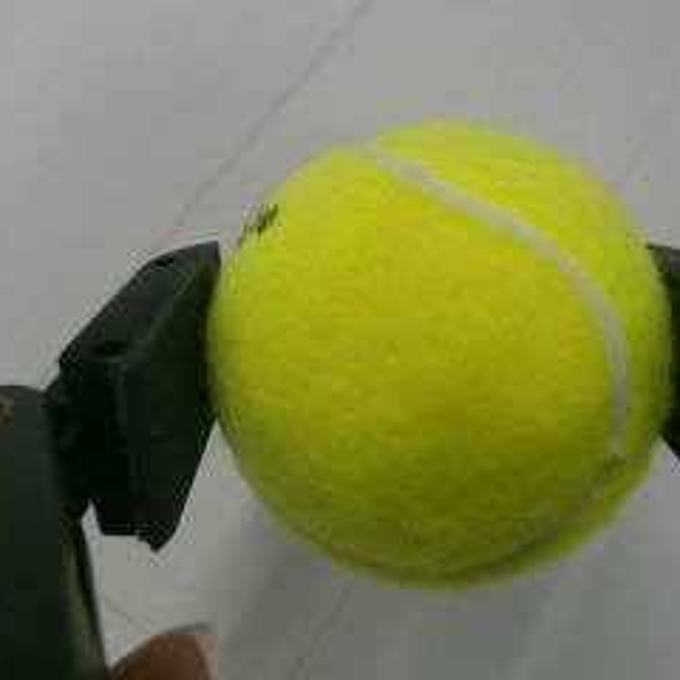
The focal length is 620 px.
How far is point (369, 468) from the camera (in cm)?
7.7
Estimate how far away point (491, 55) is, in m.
0.18
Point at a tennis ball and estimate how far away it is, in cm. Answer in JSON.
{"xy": [440, 332], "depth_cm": 7.4}
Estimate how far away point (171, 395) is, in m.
0.09
